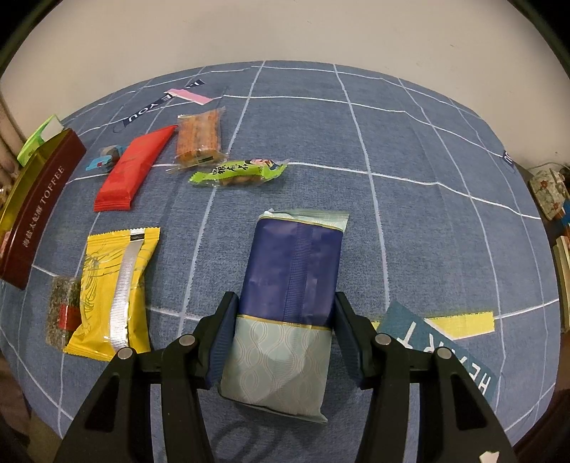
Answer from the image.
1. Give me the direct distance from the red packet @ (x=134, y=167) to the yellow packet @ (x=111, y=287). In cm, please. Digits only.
11.5
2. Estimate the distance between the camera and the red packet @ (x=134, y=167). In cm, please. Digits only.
15.8
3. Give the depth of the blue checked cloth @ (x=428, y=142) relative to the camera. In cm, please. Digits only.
19.7
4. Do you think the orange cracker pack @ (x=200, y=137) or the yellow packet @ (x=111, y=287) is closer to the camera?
yellow packet
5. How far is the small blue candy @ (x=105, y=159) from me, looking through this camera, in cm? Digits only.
15.4
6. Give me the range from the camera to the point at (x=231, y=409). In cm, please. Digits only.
9.5
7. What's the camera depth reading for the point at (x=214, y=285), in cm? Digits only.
12.9
